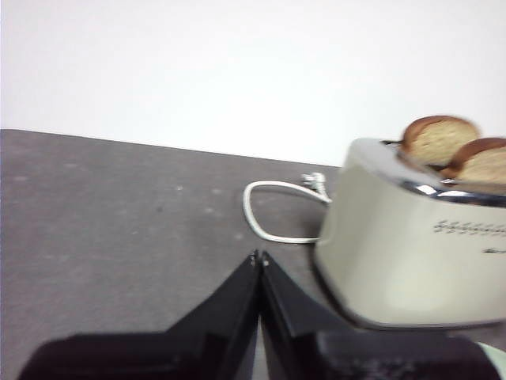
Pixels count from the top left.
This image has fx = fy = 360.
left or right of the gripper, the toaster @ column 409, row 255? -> right
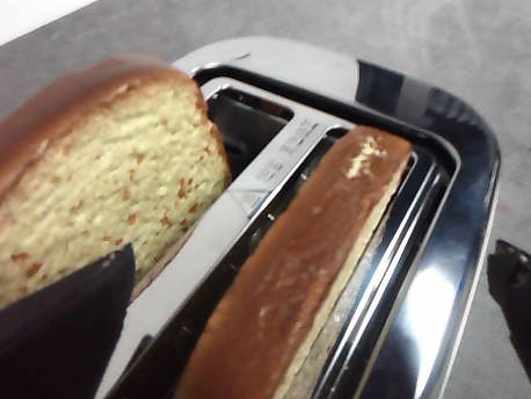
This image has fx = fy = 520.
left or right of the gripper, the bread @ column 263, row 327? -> left
